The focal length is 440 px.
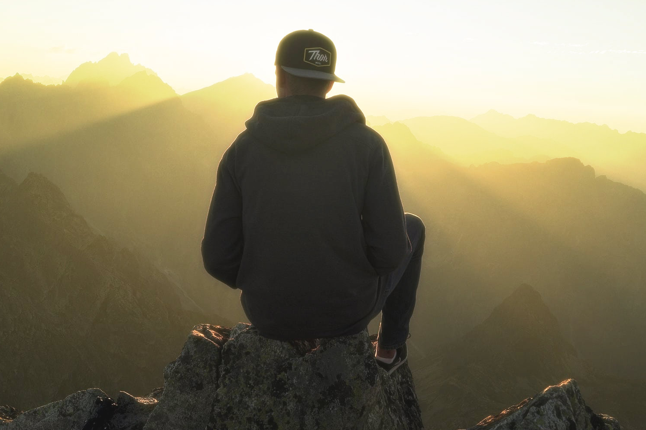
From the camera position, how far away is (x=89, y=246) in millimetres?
71856

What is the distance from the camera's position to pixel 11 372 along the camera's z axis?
5548cm

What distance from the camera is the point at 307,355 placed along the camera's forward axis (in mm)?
4134

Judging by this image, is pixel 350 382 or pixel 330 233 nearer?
pixel 330 233

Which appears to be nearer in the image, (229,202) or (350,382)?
(229,202)

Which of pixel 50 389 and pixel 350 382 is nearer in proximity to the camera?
pixel 350 382

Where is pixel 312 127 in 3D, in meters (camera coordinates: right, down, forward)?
(-0.07, -0.58, 2.92)

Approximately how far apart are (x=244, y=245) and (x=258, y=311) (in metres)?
0.53

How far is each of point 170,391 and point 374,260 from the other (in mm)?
3465

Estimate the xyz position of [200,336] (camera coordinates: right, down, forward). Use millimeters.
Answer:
(-1547, 1527, 5593)

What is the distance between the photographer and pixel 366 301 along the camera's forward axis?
11.3 feet

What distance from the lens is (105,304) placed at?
222 ft

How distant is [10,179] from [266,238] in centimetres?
8681

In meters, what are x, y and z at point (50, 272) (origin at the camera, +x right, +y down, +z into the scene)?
(-41.41, 8.63, 66.61)

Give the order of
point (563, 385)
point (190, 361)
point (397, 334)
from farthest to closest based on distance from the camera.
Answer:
1. point (190, 361)
2. point (397, 334)
3. point (563, 385)

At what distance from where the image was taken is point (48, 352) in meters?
58.9

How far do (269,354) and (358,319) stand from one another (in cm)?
112

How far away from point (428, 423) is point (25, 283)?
62.8 meters

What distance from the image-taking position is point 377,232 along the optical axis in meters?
3.16

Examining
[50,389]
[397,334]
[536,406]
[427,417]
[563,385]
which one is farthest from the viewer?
[427,417]

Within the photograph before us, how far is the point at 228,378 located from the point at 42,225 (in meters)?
78.8

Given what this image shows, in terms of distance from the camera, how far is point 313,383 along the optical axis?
4.06 meters

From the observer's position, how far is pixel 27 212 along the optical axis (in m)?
69.3
